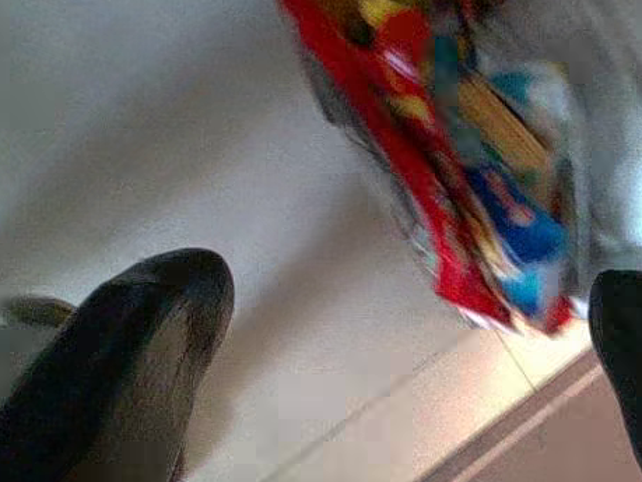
The z-distance from the camera to pixel (372,363) is 66.0cm.
In the comparison between pixel (252,375) and pixel (116,313), the closer to the camera is pixel (116,313).
Comparing how far pixel (432,433) and pixel (79,460) are from the camera, the farther is pixel (432,433).
As far as I can tell, pixel (227,210) is 63.5cm from the camera.
The 3D distance between pixel (227,210) and pixel (79,460) comes to 58.5cm.
The camera sees pixel (195,221) at a depth of 63.4cm.
